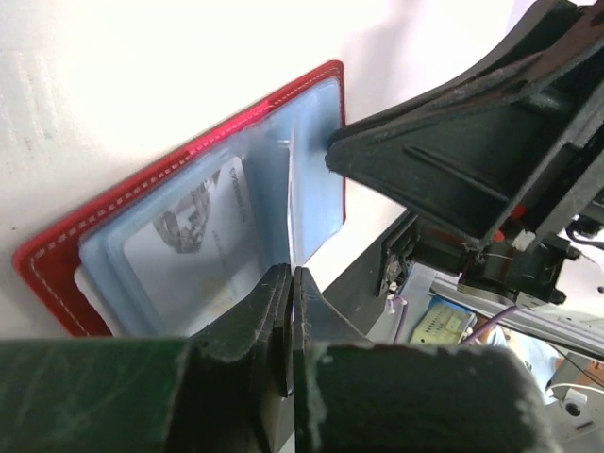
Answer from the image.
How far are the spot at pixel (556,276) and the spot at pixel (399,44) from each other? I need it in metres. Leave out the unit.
0.261
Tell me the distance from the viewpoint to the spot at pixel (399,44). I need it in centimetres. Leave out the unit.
24.2
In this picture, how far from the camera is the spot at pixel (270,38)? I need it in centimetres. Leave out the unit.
14.1
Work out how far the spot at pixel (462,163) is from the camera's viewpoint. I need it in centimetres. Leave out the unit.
16.2
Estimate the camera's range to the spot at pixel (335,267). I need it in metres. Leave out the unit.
0.280
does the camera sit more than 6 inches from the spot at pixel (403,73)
yep
